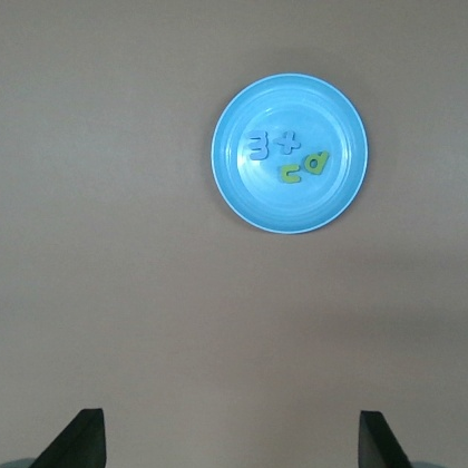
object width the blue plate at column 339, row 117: 20.0 cm
